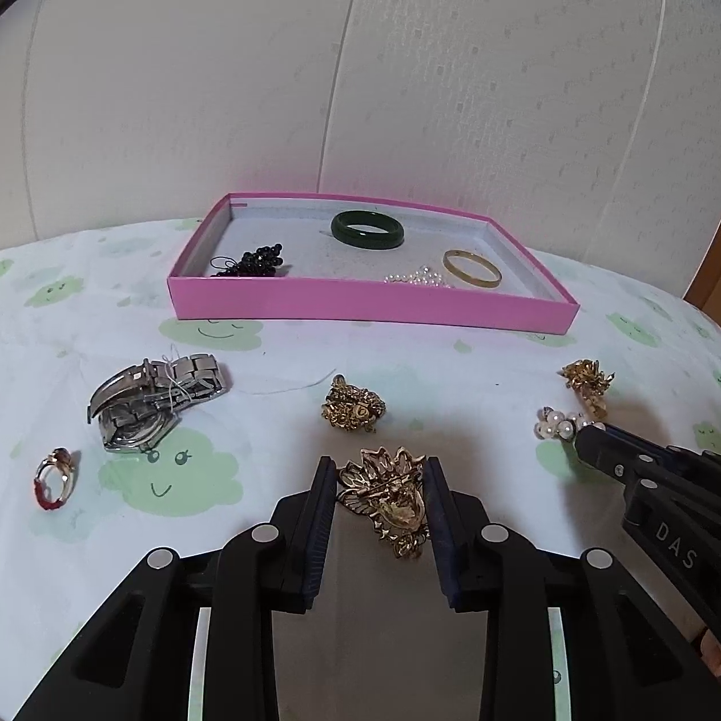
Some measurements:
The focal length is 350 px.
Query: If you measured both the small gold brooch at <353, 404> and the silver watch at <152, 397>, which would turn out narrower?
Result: small gold brooch
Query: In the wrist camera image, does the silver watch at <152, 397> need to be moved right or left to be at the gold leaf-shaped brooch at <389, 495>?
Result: right
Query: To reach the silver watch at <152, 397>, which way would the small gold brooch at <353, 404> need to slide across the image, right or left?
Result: left
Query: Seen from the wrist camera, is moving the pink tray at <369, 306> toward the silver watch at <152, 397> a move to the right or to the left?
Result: left
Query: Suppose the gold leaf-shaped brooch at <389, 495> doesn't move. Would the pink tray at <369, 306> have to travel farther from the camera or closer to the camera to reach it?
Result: closer
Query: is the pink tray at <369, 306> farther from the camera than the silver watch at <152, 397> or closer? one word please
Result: farther
